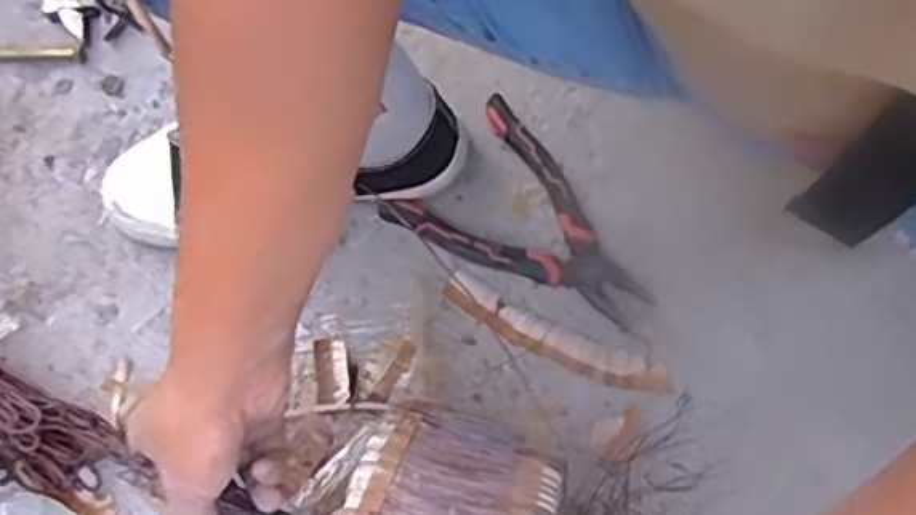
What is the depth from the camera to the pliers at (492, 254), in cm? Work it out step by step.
Opposite edges: (378, 210), (653, 301)
Actual size parallel to the image plane: about 19.9 cm
Size in the image = sqrt((653 - 378)^2 + (301 - 210)^2) = 290 px
Focal length: about 900 px
Depth = focal length * actual size / size in the image = 900 * 19.9 / 290 = 61.8 cm
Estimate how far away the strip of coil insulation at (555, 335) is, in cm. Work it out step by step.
Opposite edges: (445, 286), (669, 392)
Actual size parallel to the image plane: about 16.5 cm
Size in the image = sqrt((669 - 445)^2 + (392 - 286)^2) = 248 px
Depth = focal length * actual size / size in the image = 900 * 16.5 / 248 = 59.9 cm
